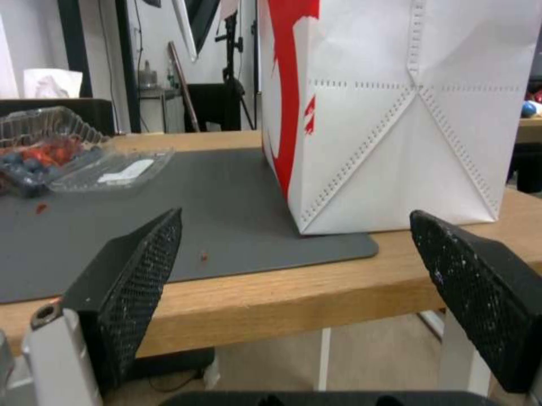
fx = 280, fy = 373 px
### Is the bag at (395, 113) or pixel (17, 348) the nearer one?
Pixel (17, 348) sits closer.

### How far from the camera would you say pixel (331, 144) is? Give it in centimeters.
21.6 centimeters from the camera.

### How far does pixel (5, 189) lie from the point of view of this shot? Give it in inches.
Approximately 13.2 inches.

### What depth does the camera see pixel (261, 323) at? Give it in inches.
Maybe 6.6 inches.

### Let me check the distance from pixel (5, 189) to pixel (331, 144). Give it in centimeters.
About 39.4 centimeters, straight-line.

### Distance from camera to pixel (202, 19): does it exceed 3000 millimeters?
No.

